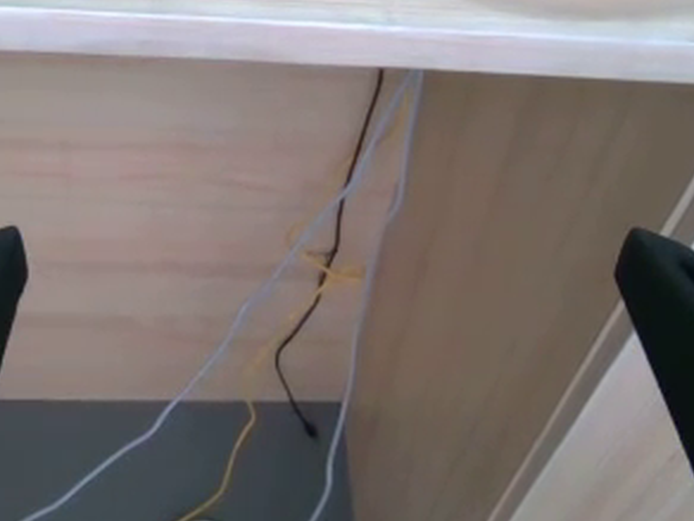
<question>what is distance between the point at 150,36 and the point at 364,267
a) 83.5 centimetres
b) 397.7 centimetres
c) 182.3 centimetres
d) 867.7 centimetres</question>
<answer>a) 83.5 centimetres</answer>
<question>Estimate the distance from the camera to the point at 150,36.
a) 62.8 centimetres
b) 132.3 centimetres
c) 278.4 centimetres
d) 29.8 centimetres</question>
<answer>d) 29.8 centimetres</answer>
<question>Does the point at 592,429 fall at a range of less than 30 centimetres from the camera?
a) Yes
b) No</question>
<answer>b) No</answer>
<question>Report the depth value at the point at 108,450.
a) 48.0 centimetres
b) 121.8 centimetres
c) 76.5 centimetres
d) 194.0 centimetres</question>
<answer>b) 121.8 centimetres</answer>
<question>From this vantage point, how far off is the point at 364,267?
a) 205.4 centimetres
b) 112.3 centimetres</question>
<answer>b) 112.3 centimetres</answer>
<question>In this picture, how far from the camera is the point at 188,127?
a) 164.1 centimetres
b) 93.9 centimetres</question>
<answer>b) 93.9 centimetres</answer>
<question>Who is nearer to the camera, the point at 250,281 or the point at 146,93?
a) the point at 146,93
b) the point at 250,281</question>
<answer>a) the point at 146,93</answer>
